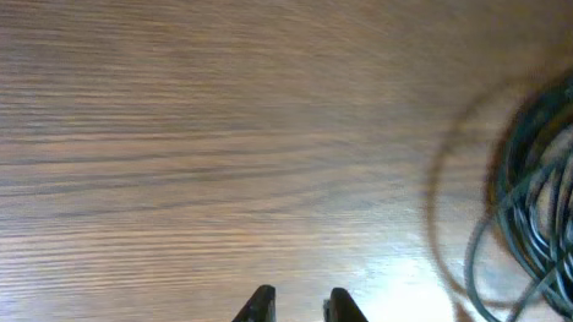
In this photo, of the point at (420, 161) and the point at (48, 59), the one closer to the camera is the point at (48, 59).
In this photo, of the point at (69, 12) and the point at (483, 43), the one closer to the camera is the point at (69, 12).
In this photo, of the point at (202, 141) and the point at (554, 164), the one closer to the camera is the point at (202, 141).
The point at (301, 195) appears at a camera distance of seventeen centimetres.
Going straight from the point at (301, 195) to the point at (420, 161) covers six centimetres.
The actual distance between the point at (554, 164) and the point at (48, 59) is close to twenty-two centimetres.
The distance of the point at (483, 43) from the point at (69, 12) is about seventeen centimetres.
